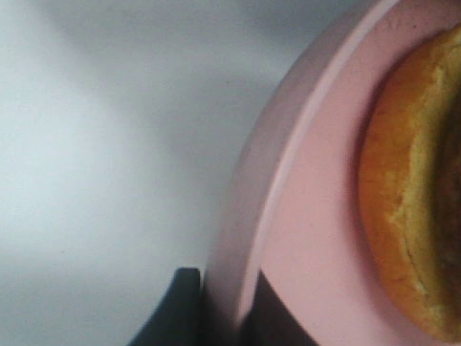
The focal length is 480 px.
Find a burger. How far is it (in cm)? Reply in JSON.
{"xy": [439, 173], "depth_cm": 13.2}
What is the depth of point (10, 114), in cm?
20.7
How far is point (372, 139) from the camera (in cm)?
14.3
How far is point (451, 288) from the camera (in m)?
0.137
